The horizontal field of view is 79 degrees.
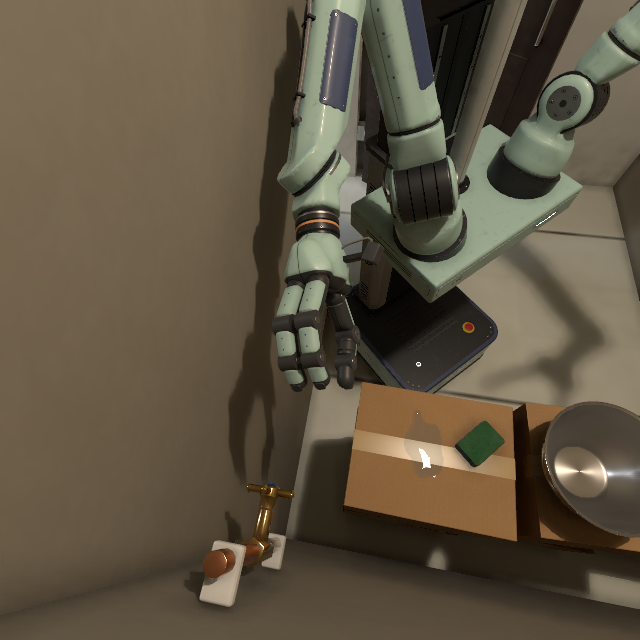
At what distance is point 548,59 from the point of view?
1.309 m

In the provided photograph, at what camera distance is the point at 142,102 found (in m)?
0.320

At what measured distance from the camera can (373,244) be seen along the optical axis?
1.558 ft

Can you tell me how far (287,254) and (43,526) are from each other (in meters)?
0.720

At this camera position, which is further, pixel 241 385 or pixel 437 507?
pixel 437 507

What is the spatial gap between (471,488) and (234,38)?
3.136ft

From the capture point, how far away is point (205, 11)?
402 millimetres

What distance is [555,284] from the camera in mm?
1952

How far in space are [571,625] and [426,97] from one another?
3.062 ft

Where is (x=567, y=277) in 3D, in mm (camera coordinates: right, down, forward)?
(1259, -216, 1967)

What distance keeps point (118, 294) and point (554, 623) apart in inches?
33.26

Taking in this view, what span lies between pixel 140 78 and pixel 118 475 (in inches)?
13.51

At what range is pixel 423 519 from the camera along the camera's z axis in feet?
2.833

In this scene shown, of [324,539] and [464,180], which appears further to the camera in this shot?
[324,539]

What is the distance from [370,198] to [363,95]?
4.313 ft

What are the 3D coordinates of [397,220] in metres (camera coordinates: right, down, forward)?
(0.171, -0.220, 0.854)

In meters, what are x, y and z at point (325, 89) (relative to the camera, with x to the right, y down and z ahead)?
(0.007, -0.294, 0.493)

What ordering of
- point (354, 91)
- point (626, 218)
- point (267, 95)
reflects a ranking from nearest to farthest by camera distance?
point (267, 95) < point (354, 91) < point (626, 218)

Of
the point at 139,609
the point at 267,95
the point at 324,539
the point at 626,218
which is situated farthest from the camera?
the point at 626,218

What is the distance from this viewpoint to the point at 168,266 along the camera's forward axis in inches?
15.50

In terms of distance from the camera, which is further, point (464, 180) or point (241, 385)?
point (464, 180)

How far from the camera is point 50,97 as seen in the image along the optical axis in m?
0.235

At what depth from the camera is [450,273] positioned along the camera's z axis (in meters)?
0.886
